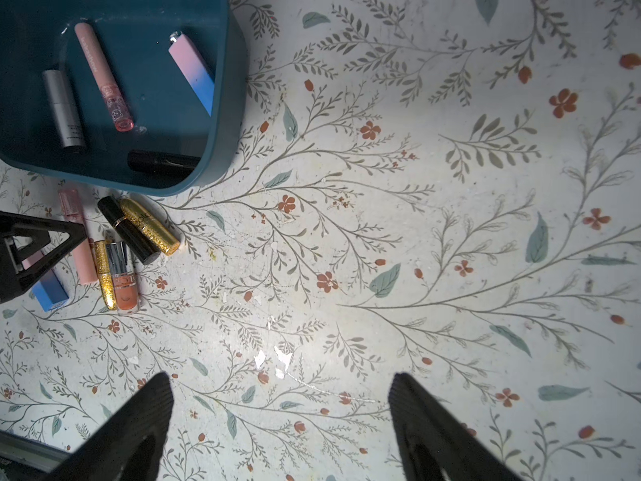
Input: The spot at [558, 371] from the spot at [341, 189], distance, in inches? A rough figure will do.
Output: A string stretched from the spot at [558, 371] to the spot at [341, 189] would measure 8 inches.
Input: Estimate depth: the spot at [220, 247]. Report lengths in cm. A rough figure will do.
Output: The spot at [220, 247] lies at roughly 26 centimeters from the camera.
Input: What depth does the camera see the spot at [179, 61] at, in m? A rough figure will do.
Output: Looking through the camera, the spot at [179, 61] is about 0.22 meters away.
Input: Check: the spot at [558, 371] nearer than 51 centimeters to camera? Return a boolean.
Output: true
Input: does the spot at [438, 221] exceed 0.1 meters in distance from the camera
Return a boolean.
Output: true
